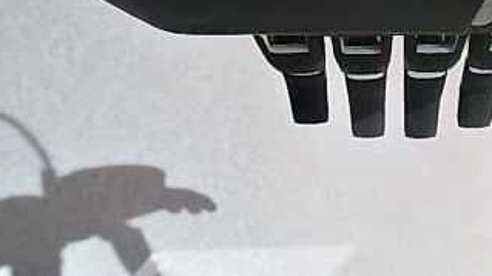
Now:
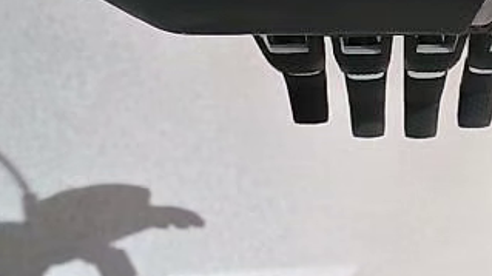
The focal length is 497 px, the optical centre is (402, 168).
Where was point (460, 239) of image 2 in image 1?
[462, 222]
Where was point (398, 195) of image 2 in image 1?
[400, 175]
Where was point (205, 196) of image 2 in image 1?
[200, 171]
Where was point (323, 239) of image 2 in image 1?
[321, 218]
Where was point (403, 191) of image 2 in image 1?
[405, 172]
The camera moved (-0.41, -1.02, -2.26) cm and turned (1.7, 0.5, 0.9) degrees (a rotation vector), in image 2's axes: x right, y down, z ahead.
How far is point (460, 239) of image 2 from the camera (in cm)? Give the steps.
Same point in image 1: (462, 222)
Lens distortion: small
Corrected for the turn = (462, 222) rotated by (-1.7, -0.5, -0.9) degrees = (459, 236)
Disparity in y = 236 − 239 = -3 px, too small to triangulate
Depth ≈ 94.3 cm
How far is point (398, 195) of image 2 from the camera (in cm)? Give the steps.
Same point in image 1: (400, 175)
Lens distortion: small
Corrected for the turn = (400, 175) rotated by (-1.7, -0.5, -0.9) degrees = (396, 190)
Disparity in y = 190 − 195 = -5 px, too small to triangulate
Depth ≈ 87.0 cm
